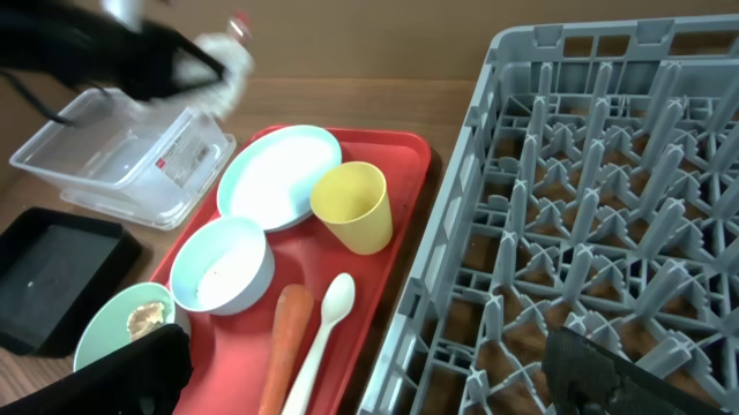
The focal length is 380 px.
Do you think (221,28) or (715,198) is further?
(221,28)

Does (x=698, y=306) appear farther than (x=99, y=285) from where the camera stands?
No

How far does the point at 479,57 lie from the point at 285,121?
0.31m

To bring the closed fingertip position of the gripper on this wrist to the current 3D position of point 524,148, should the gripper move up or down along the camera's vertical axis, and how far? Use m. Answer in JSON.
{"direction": "up", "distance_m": 0.089}

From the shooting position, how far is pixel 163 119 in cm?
63.6

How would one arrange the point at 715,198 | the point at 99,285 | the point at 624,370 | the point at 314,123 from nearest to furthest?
1. the point at 624,370
2. the point at 715,198
3. the point at 99,285
4. the point at 314,123

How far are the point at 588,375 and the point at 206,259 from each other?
438 mm

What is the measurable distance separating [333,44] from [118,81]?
352 mm

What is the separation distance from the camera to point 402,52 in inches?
21.61

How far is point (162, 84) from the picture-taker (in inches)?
13.07

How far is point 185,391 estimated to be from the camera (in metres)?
0.38

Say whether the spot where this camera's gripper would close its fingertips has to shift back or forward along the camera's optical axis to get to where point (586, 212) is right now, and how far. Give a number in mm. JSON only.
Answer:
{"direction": "forward", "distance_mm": 203}

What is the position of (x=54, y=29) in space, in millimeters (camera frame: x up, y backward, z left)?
(128, -268, 224)

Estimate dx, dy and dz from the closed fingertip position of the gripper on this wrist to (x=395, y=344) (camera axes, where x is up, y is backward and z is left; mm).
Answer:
(-59, -160, -20)

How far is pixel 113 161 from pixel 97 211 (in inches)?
4.73

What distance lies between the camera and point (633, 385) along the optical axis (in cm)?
6.5

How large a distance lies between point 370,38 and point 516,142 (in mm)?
267

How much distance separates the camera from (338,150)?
1.636 feet

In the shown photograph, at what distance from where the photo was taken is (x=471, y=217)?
1.254ft

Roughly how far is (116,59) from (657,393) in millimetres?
373

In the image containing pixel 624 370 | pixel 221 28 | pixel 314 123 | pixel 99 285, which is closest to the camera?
pixel 624 370

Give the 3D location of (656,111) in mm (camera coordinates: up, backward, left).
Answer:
(97, -376, -295)

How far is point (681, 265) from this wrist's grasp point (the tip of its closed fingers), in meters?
0.24

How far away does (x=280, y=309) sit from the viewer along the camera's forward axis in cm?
36.7

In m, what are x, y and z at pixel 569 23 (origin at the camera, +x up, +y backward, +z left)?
(0.209, -0.423, -0.233)

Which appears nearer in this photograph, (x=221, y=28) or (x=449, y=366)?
(x=449, y=366)

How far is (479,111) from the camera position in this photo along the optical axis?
1.226 feet
